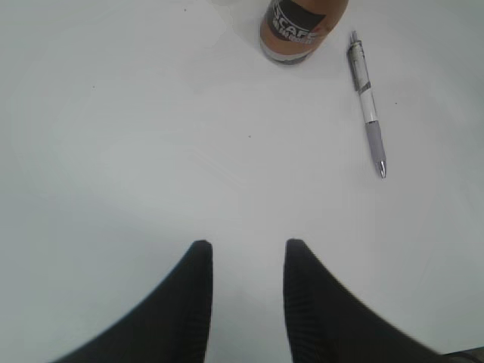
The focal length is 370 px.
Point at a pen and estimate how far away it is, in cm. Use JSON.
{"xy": [355, 52], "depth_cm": 37.1}
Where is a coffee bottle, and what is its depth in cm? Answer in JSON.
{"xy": [295, 26], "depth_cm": 29.9}
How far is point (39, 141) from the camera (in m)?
0.315
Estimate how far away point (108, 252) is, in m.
0.311
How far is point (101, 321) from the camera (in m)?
0.302
